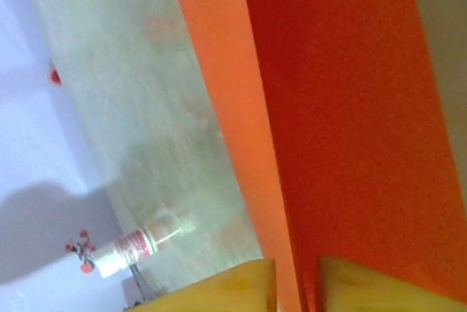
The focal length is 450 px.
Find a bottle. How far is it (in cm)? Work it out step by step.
Location: (119, 255)
Edge pixels: (137, 230), (150, 255)
Span in the image = √((150 - 137)² + (255 - 230)²) = 28 px
Real span ≈ 2.9 cm
Depth = focal length · real span / span in the image = 450 · 2.9 / 28 = 46.6 cm
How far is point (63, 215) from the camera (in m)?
0.693
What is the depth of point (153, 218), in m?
0.371
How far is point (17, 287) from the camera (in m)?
0.662
